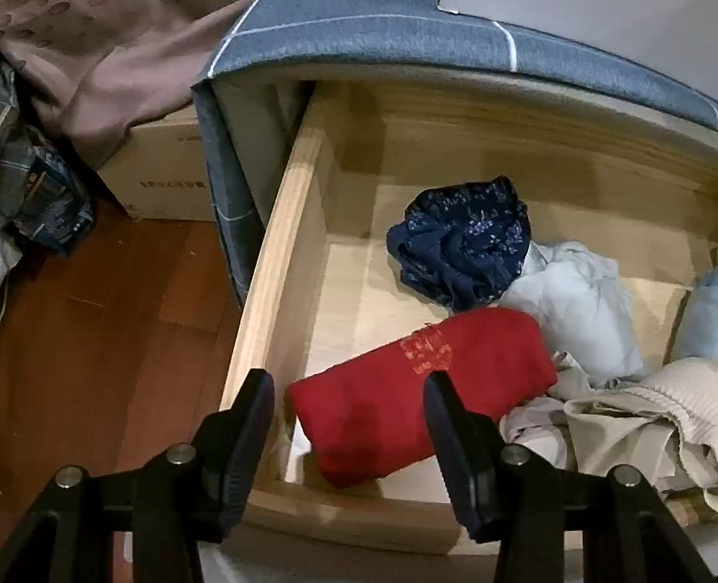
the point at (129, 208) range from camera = 0.635 m.
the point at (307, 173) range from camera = 0.199 m.
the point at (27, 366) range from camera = 0.548 m.
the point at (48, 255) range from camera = 0.644 m.
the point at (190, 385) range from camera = 0.547 m.
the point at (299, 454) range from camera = 0.208 m.
